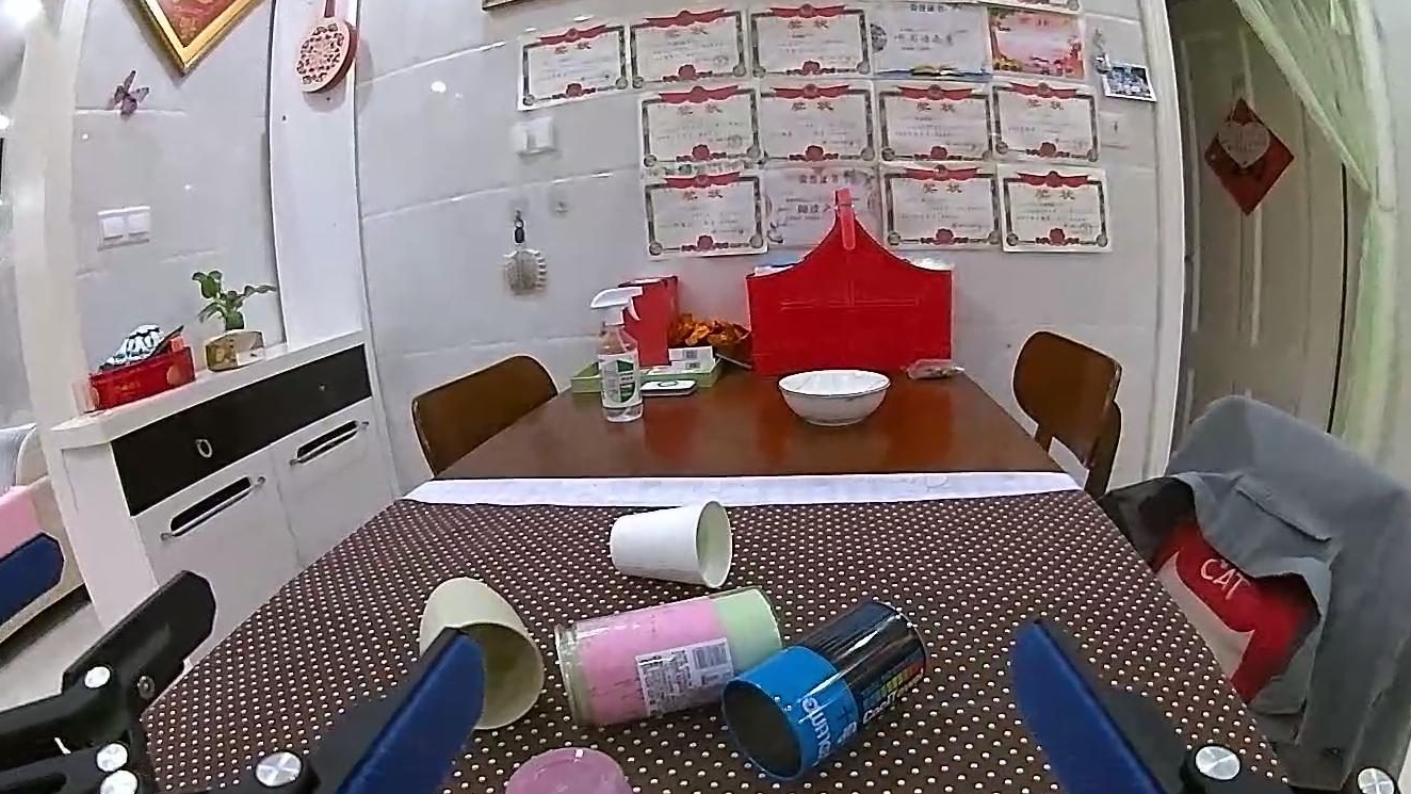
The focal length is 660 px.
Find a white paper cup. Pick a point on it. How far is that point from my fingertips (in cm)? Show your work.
Where the fingertips would meet: at (753, 625), depth ≈ 12.9 cm
White paper cup: at (676, 543), depth ≈ 52.3 cm
Forward = object depth − fingertip depth = 52.3 − 12.9 = 39.4 cm
Right of the fingertips ≈ -5.9 cm
Down from the fingertips ≈ 4.2 cm
Total distance = √(forward² + right² + down²) = √(39.4² + (-5.9)² + 4.2²) = 40.1 cm
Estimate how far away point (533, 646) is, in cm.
38.6
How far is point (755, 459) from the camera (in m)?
0.848
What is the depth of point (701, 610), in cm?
39.4
